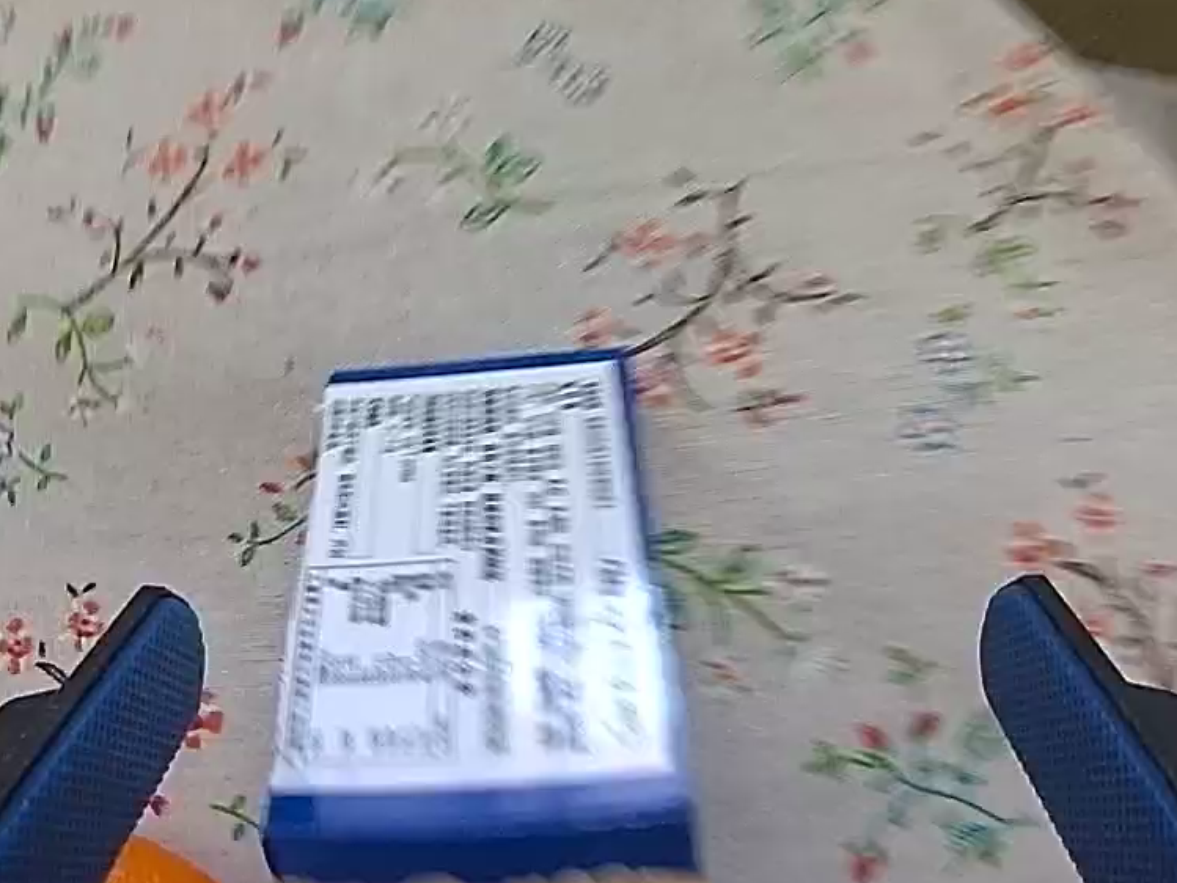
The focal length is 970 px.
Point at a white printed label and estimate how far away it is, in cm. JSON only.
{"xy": [475, 632], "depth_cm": 13.3}
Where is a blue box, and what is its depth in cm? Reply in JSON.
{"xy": [484, 753], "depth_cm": 11.8}
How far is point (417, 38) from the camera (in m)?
0.220
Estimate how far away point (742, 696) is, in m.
0.160
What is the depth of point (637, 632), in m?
0.131
